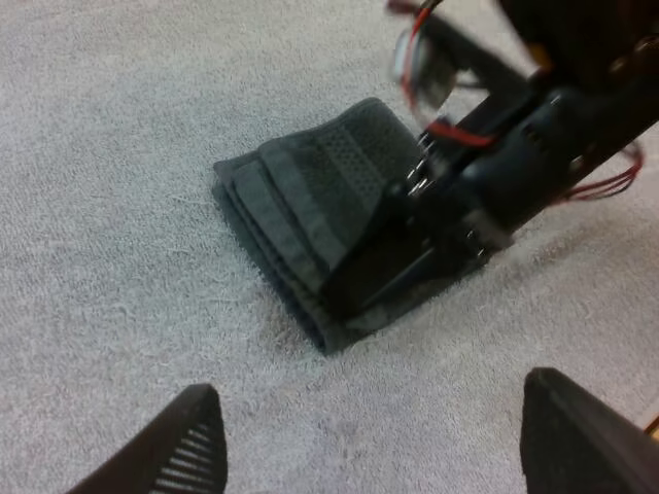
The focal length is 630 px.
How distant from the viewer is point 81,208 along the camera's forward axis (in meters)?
0.34

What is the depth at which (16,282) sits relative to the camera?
0.31 meters

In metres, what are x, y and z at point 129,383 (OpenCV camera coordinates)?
(-0.103, 0.060, 0.304)

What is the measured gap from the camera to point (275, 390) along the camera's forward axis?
0.33 meters

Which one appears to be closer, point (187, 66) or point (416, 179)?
point (416, 179)

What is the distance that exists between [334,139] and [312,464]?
204 mm

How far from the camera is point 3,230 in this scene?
0.32m

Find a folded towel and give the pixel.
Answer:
[309, 190]

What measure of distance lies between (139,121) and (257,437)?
0.20 metres

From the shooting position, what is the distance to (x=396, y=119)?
17.15 inches

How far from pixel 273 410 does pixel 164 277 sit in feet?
0.30

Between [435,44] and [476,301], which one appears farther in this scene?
[476,301]

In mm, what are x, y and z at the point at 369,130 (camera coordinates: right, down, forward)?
(18, -86, 422)

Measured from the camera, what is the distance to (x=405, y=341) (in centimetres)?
36.5

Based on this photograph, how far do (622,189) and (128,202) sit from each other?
0.36 m

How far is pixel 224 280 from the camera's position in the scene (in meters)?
0.34

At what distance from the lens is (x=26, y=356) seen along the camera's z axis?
0.29 metres
